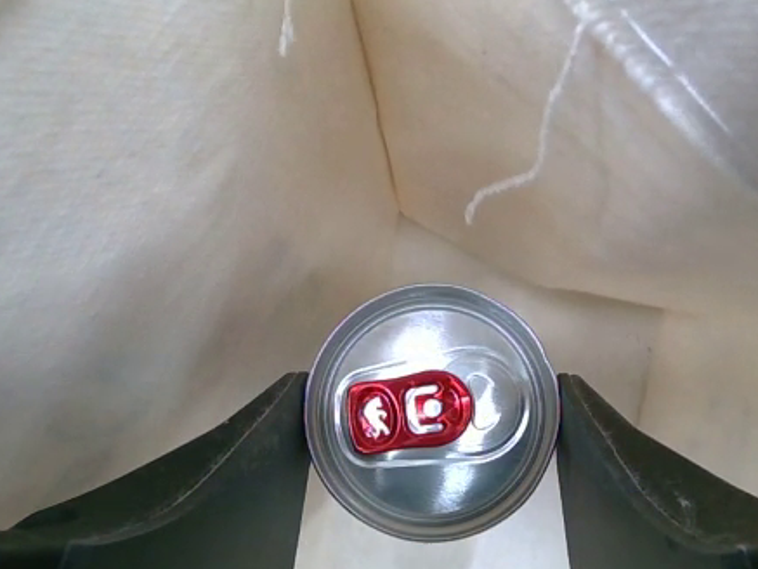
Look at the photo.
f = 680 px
is the silver can at (431, 392) thinner than 3 cm across
1) Yes 2) No
Answer: 2) No
From the camera, how far is the silver can at (431, 392)?
1) 13.4 cm 2) 20.7 cm 3) 5.6 cm 4) 8.7 cm
Answer: 1) 13.4 cm
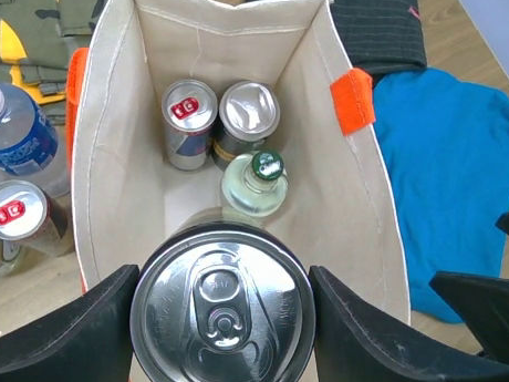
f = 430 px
is the silver-topped beverage can at (249, 111) thinner than 2.3 cm across
1) No 2) Yes
Answer: 1) No
From the camera, how far is the silver can at (188, 99)?
1) 80.2 cm 2) 39.7 cm
Answer: 2) 39.7 cm
